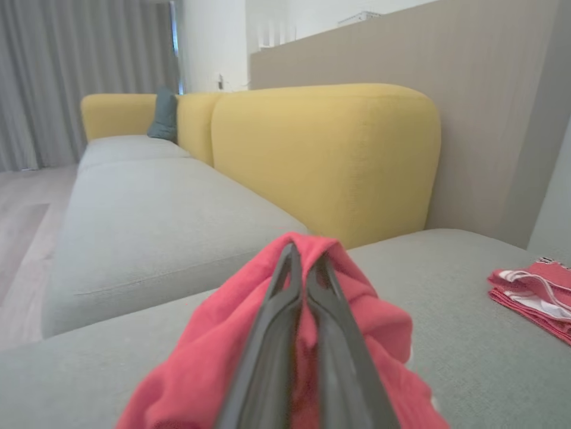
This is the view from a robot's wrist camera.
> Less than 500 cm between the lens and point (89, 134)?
Yep.
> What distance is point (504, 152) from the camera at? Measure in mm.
634
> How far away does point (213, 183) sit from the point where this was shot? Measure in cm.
104.4
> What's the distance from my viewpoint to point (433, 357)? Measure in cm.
28.8
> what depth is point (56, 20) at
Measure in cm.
272.6
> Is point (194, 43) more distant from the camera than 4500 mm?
Nope.
